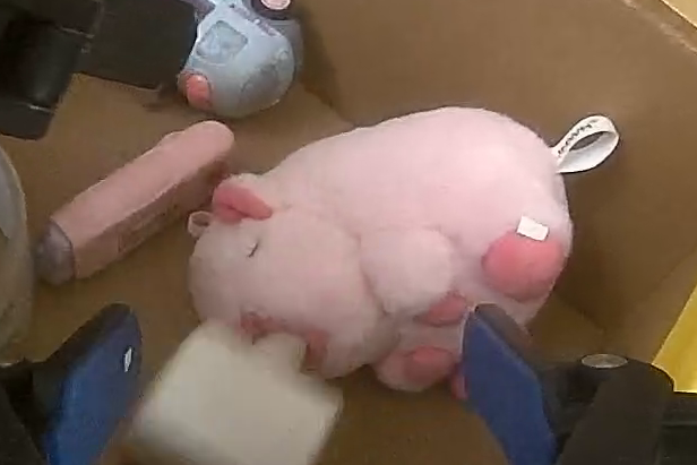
Operator: Width of the pig greater than 8 centimetres?
Robot: yes
Operator: Guess how far the blurred white block is from the lens. No need to be exact.
Robot: 19 centimetres
Operator: Find the depth of the box. No need to be exact.
Robot: 26 centimetres
